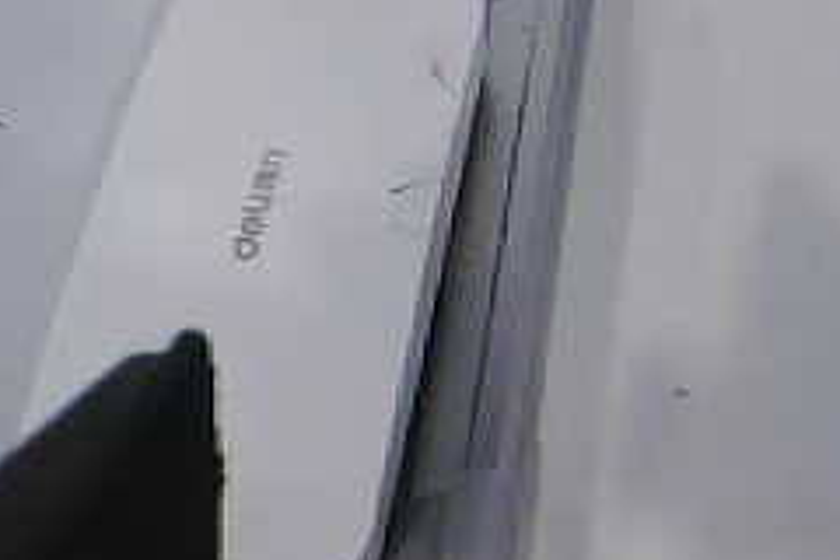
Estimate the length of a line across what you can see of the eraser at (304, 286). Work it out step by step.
Physical span ~ 6.4 cm
Opposite edges: (79, 239), (428, 313)
Span in pixels = sqrt((428 - 79)**2 + (313 - 239)**2) = 357 px
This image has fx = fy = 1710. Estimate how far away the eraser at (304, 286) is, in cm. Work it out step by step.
Depth = focal length * physical span / span in pixels = 1710 * 6.4 / 357 = 30.7 cm
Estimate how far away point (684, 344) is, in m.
0.333
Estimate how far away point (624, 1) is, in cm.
38.0
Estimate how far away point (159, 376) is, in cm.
11.1
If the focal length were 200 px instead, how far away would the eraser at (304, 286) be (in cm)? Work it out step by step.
Depth = focal length * physical span / span in pixels = 200 * 6.4 / 357 = 3.6 cm
